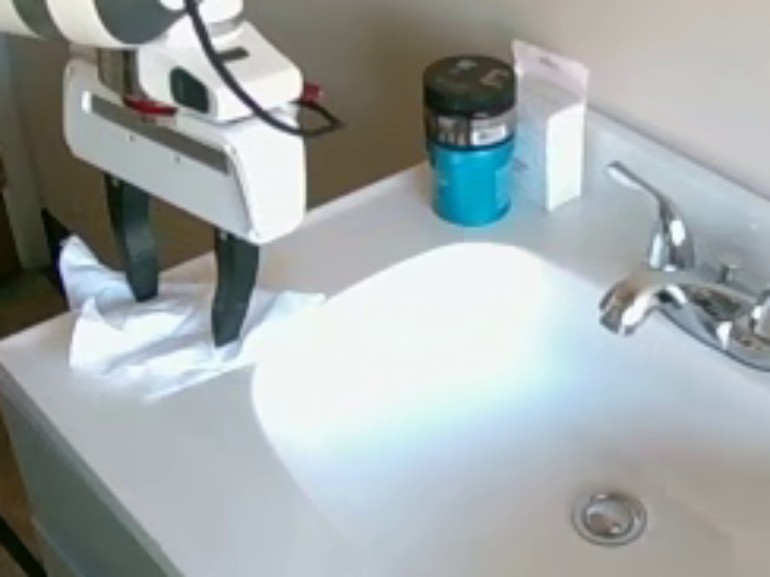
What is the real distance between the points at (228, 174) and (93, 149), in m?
0.14
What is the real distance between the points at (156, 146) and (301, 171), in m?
0.10
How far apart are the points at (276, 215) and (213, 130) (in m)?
0.06
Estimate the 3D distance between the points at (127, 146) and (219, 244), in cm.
9.0
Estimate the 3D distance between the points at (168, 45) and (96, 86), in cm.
10.5
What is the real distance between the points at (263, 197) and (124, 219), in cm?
16.1
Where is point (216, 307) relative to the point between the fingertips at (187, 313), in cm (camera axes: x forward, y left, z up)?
-4.3, -3.1, 0.6
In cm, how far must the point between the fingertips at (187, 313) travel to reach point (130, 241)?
6.2
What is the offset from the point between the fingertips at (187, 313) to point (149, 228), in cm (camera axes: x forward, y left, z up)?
0.0, 2.6, 5.8
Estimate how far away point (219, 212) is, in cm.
76.3
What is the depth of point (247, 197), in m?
0.73
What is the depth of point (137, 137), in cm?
79.1
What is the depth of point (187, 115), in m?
0.73
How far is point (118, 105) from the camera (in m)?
0.80
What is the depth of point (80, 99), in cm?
81.7
